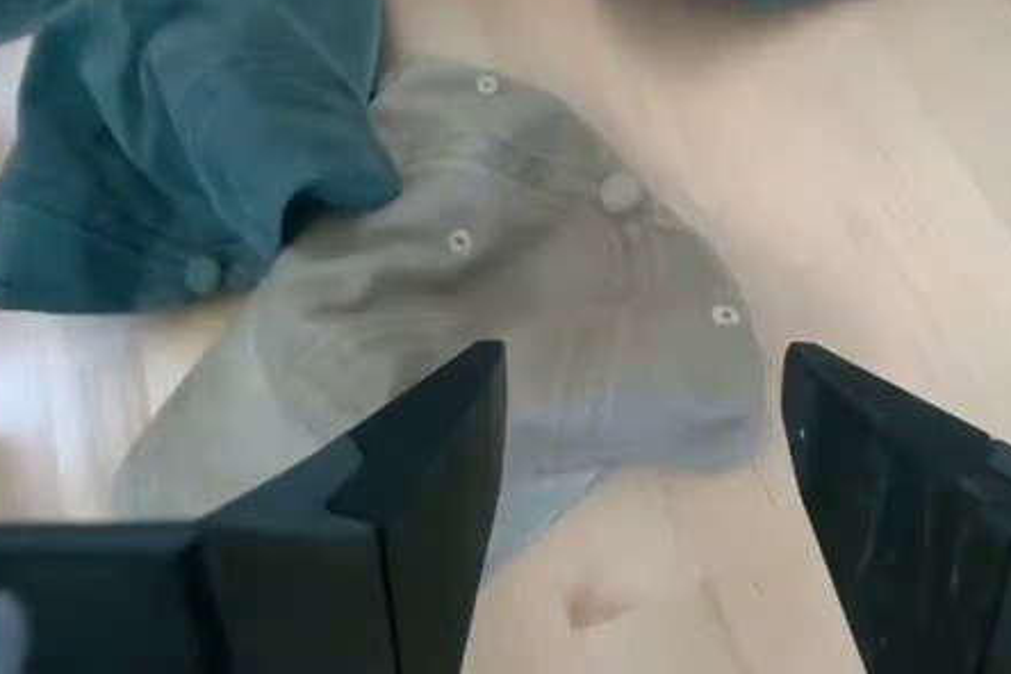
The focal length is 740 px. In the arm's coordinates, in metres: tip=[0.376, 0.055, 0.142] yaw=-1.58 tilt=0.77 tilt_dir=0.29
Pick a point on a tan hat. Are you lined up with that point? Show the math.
Tan hat: at (538, 310)
Spot straight below the gripper: (737, 478)
Offset right in the image ~ -0.058 m
Offset up in the image ~ 0.051 m
Image right, in the arm's axes = (cos(yaw), sin(yaw)) = (cos(-1.58), sin(-1.58)) = (-0.009, -1.000)
Image up, in the arm's axes = (-sin(yaw), cos(yaw)) = (1.000, -0.009)
Move = offset right * image right + offset up * image up = -0.058 * (-0.009, -1.000) + 0.051 * (1.000, -0.009) = (0.052, 0.058) m
Target = tip + move = (0.376, 0.055) + (0.052, 0.058) = (0.428, 0.113) m
Distance to move = sqrt(0.052**2 + 0.058**2) = 0.078 m
Lined up (within 0.02 m)? 0.078 >= 0.02, so no
